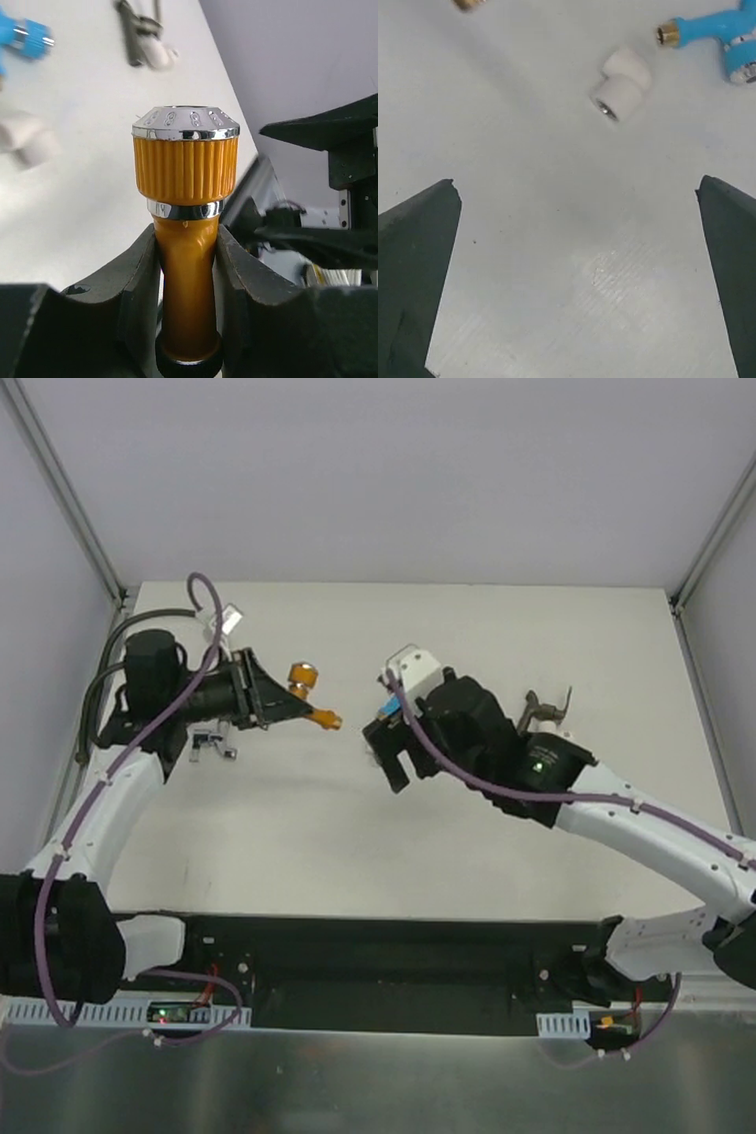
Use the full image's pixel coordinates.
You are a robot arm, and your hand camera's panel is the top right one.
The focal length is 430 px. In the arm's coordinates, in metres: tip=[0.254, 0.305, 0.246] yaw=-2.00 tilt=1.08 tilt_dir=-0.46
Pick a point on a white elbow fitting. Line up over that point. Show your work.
White elbow fitting: at (621, 86)
Where the gripper would land: (567, 209)
Error right in the image ≈ 0.044 m
Error up in the image ≈ 0.101 m
Image right, in the arm's axes = (cos(yaw), sin(yaw)) = (cos(-2.00), sin(-2.00)) = (-0.416, -0.909)
Image up, in the arm's axes = (-sin(yaw), cos(yaw)) = (0.909, -0.416)
Move = error right * image right + error up * image up = 0.044 * (-0.416, -0.909) + 0.101 * (0.909, -0.416) = (0.074, -0.082) m
Target = tip + move = (0.254, 0.305) + (0.074, -0.082) = (0.328, 0.223) m
Distance to move = sqrt(0.074^2 + (-0.082)^2) = 0.110 m
Lined up before moving (within 0.02 m)? 0.110 >= 0.02, so no
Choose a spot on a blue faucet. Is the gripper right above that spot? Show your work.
Blue faucet: at (720, 33)
Where the gripper would land: (567, 209)
Error right in the image ≈ 0.139 m
Error up in the image ≈ 0.159 m
Image right, in the arm's axes = (cos(yaw), sin(yaw)) = (cos(-2.00), sin(-2.00)) = (-0.416, -0.909)
Image up, in the arm's axes = (-sin(yaw), cos(yaw)) = (0.909, -0.416)
Move = error right * image right + error up * image up = 0.139 * (-0.416, -0.909) + 0.159 * (0.909, -0.416) = (0.087, -0.192) m
Target = tip + move = (0.254, 0.305) + (0.087, -0.192) = (0.341, 0.113) m
Distance to move = sqrt(0.087^2 + (-0.192)^2) = 0.211 m
Lined up (within 0.02 m)? 0.211 >= 0.02, so no
